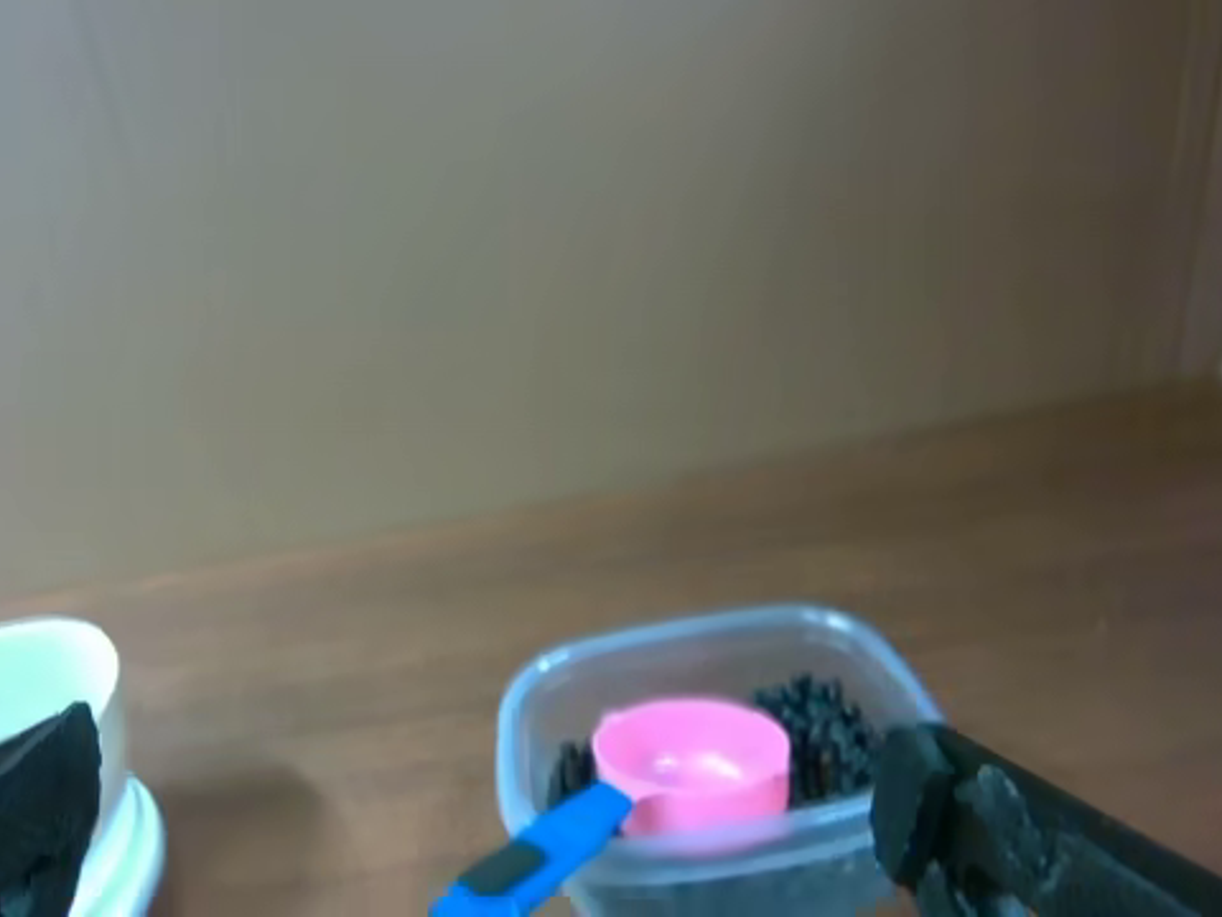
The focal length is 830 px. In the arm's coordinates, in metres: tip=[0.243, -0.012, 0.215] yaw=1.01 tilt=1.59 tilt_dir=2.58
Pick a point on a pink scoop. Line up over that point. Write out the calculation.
Pink scoop: at (693, 752)
Where the gripper would land: below the image
Offset right in the image ≈ 0.042 m
Offset up in the image ≈ 0.187 m
Image right, in the arm's axes = (cos(yaw), sin(yaw)) = (cos(1.01), sin(1.01)) = (0.532, 0.847)
Image up, in the arm's axes = (-sin(yaw), cos(yaw)) = (-0.847, 0.532)
Move = offset right * image right + offset up * image up = 0.042 * (0.532, 0.847) + 0.187 * (-0.847, 0.532) = (-0.136, 0.135) m
Goal = tip + move = (0.243, -0.012) + (-0.136, 0.135) = (0.107, 0.123) m
Distance to move = sqrt((-0.136)^2 + 0.135^2) = 0.192 m
Already lined up (within 0.02 m)? 0.192 >= 0.02, so no
